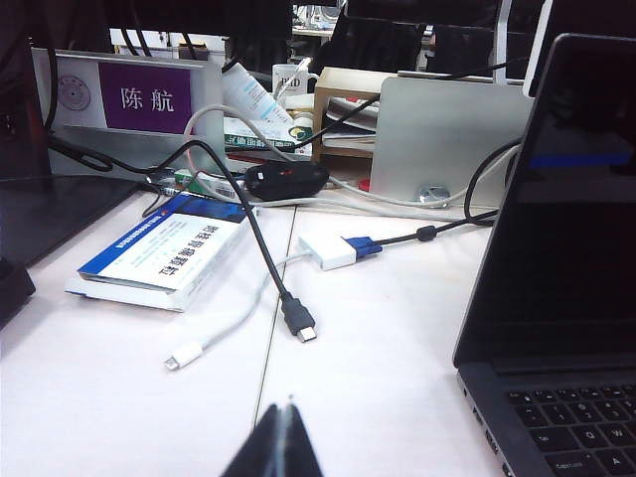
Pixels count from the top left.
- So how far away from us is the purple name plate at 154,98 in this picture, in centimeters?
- It's 55.1 centimeters away.
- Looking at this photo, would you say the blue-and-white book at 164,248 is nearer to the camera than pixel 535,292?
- No
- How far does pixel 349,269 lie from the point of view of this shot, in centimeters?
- I'd estimate 44.3 centimeters.
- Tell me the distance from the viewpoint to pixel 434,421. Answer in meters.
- It's about 0.285 meters away.
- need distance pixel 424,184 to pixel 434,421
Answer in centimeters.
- Approximately 38.3 centimeters.
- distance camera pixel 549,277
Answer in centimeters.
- Roughly 28.5 centimeters from the viewpoint.
